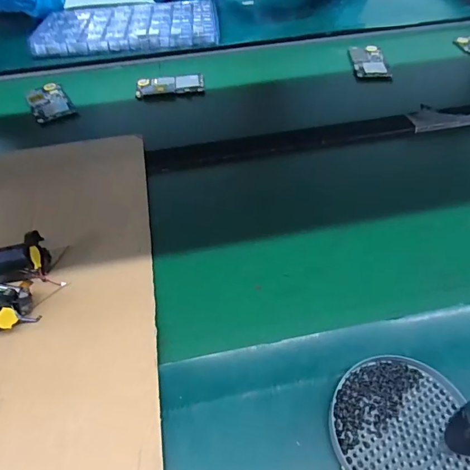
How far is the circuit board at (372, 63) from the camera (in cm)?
76.1
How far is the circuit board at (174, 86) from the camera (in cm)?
72.9
